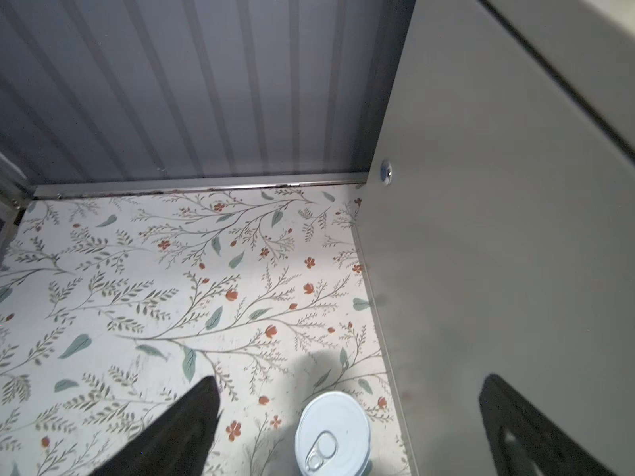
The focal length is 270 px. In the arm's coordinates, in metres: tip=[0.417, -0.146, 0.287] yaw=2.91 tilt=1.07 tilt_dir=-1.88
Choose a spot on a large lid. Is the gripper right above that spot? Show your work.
Large lid: at (331, 445)
Where the gripper would land: (317, 419)
Offset right in the image ≈ 0.015 m
Offset up in the image ≈ -0.019 m
Image right, in the arm's axes = (cos(yaw), sin(yaw)) = (cos(2.91), sin(2.91)) = (-0.973, 0.230)
Image up, in the arm's axes = (-sin(yaw), cos(yaw)) = (-0.230, -0.973)
Move = offset right · image right + offset up · image up = 0.015 · (-0.973, 0.230) + (-0.019) · (-0.230, -0.973) = (-0.010, 0.022) m
Target = tip + move = (0.417, -0.146) + (-0.010, 0.022) = (0.407, -0.124) m
Distance to move = √((-0.010)² + 0.022²) = 0.024 m
Lined up (within 0.02 m)? 0.024 ≥ 0.02, so no
